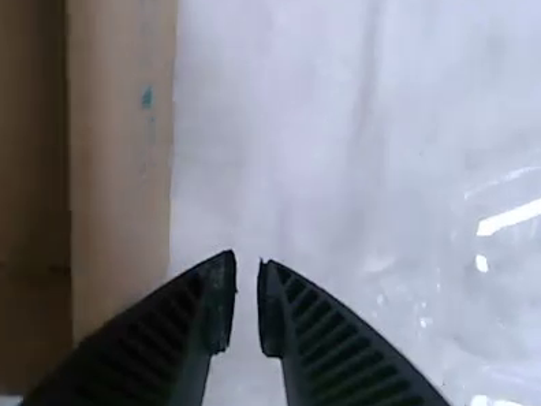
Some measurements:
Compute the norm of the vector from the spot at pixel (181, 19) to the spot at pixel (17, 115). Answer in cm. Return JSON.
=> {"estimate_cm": 4.8}
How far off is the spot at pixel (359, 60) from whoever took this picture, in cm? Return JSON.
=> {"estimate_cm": 13.9}
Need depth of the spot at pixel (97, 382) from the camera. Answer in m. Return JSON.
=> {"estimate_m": 0.096}
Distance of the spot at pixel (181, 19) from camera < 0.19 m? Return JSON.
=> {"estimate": true}
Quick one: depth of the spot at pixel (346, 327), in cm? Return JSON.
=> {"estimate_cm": 11.1}
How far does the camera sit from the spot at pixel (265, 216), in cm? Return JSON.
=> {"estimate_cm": 15.1}
